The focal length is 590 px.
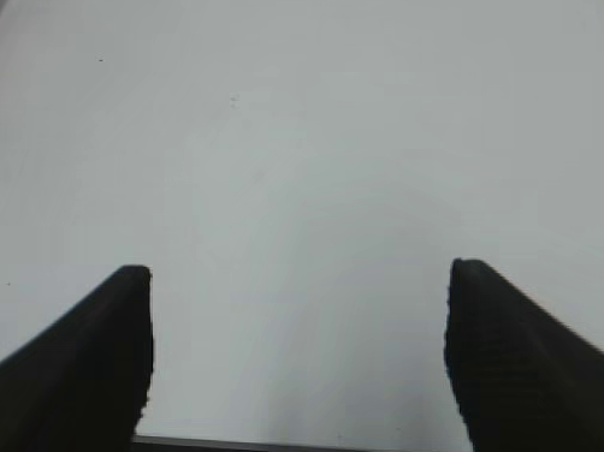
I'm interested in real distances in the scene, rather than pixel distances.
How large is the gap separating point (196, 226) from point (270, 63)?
0.172 metres

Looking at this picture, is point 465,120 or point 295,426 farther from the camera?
point 465,120

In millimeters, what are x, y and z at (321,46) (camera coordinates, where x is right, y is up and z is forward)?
(18, 159, 512)

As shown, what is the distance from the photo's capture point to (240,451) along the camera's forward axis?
339 mm

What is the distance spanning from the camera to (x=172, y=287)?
38.5 cm

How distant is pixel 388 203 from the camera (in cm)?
42.1

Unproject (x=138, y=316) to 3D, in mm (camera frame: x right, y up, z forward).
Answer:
(-30, -16, 110)

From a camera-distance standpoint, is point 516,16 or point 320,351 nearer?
point 320,351

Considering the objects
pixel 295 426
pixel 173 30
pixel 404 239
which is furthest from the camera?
pixel 173 30

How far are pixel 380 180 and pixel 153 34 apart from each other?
251mm

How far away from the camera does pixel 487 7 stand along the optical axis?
1.770 feet

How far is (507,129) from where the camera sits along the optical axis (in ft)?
1.504

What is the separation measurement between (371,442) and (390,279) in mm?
101

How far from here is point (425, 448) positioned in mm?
333

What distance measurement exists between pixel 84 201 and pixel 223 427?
18.9 centimetres

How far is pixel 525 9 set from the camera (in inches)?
21.20

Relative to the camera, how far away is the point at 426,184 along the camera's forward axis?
43.0cm

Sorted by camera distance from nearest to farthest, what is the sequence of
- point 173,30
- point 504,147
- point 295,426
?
point 295,426 < point 504,147 < point 173,30

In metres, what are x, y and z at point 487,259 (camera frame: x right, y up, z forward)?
(0.124, -0.022, 0.396)

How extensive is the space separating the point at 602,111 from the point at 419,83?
0.146 m

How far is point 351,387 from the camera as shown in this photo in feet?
1.152

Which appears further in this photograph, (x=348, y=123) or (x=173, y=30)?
(x=173, y=30)

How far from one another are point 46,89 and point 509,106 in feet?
1.239
